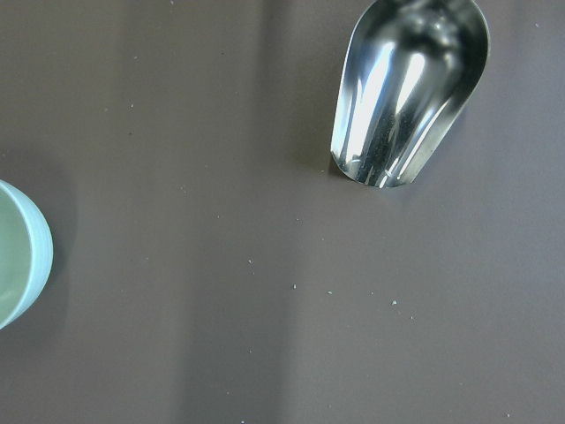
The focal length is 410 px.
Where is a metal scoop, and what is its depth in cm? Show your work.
Position in the image: (418, 52)
Edges: (343, 73), (464, 103)
Size in the image = sqrt((464 - 343)^2 + (103 - 73)^2) = 125 px
True size: about 9.0 cm
Distance from the camera = focal length * true size / size in the image = 410 * 9.0 / 125 = 29.5 cm
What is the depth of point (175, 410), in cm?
34.5
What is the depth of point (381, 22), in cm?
29.8
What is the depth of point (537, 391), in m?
0.313
